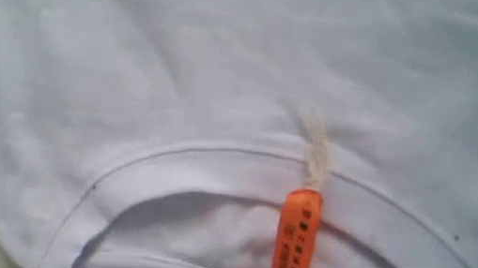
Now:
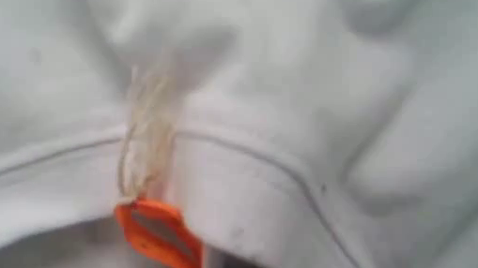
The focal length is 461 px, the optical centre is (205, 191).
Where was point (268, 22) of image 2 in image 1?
[370, 104]
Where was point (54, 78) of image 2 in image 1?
[234, 105]
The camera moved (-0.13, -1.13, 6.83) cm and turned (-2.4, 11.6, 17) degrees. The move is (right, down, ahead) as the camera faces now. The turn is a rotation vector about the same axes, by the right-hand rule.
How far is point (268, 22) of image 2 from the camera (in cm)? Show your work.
Same point in image 1: (370, 104)
Lens distortion: small
Corrected for the turn = (370, 104) rotated by (2.4, -11.6, -17) degrees = (239, 59)
Shift in y = 59 - 22 = 37 px
Pixels from centre = 59 - 191 = -132 px
Depth = (focal length · move down - pixels from centre · move ahead) / shift = (461 · (-1.13) - (-132) · 6.83) / 37 = (-520.93 - (-901.56)) / 37 = 380.63 / 37 = 10.3 cm
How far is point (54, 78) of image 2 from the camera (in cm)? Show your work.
Same point in image 1: (234, 105)
Lens distortion: small
Corrected for the turn = (234, 105) rotated by (2.4, -11.6, -17) degrees = (111, 93)
Shift in x = 111 - 54 = 57 px
Pixels from centre = 111 - 205 = -94 px
Depth = (focal length · move right - pixels from centre · move ahead) / shift = (461 · (-0.13) - (-94) · 6.83) / 57 = (-59.93 - (-642.02)) / 57 = 582.09 / 57 = 10.2 cm
